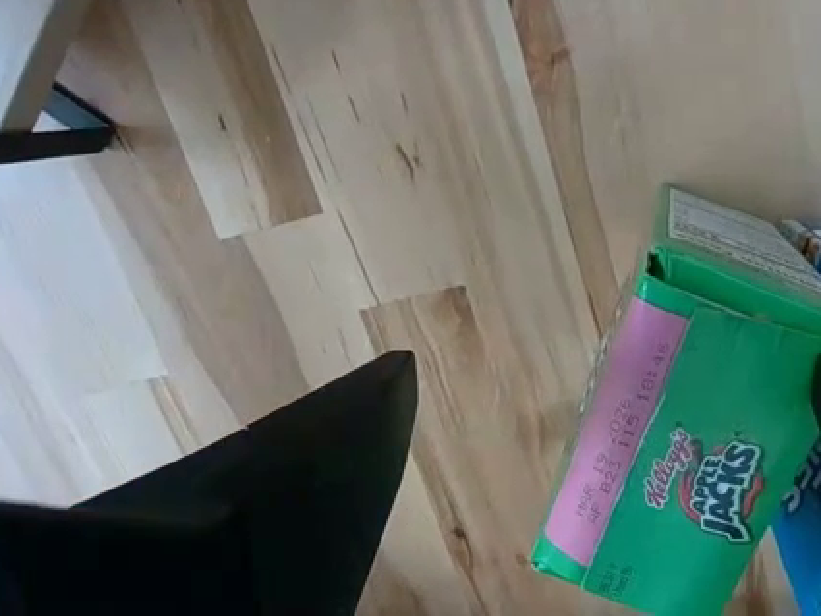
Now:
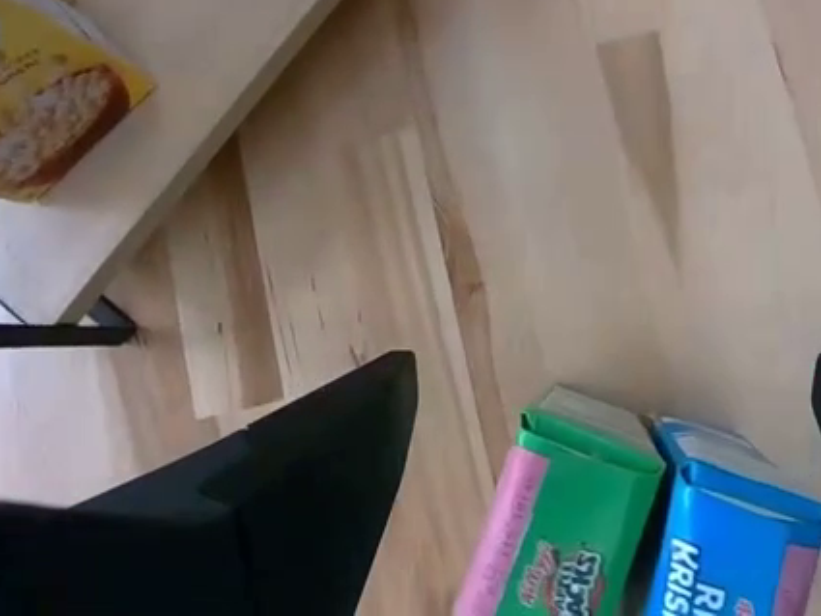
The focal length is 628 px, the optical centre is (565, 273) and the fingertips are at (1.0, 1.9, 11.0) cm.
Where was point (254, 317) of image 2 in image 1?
[264, 110]
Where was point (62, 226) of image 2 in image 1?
out of view
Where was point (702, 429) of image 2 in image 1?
out of view
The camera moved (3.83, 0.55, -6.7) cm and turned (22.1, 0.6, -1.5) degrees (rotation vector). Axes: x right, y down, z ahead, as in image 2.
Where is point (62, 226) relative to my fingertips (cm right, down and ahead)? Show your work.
Same point in image 1: out of view, so can't triangulate
Estimated depth ≈ 25.8 cm
Right of the camera ≈ -21.0 cm
Down from the camera ≈ -2.0 cm
Offset = (right, down, depth) - fingertips = (-21.0, -2.0, 25.8) - (1.0, 1.9, 11.0) = (-22.0, -3.9, 14.8) cm
Between the fingers? no
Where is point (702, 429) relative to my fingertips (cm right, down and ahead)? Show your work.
Same point in image 1: out of view, so can't triangulate
Estimated depth ≈ 26.5 cm
Right of the camera = (x - centre x) × depth / focal length = (702 - 565) × 26.5 / 628 = 5.8 cm
Down from the camera = (y - centre y) × depth / focal length = (429 - 273) × 26.5 / 628 = 6.6 cm
Offset = (right, down, depth) - fingertips = (5.8, 6.6, 26.5) - (1.0, 1.9, 11.0) = (4.8, 4.7, 15.5) cm
Between the fingers? no
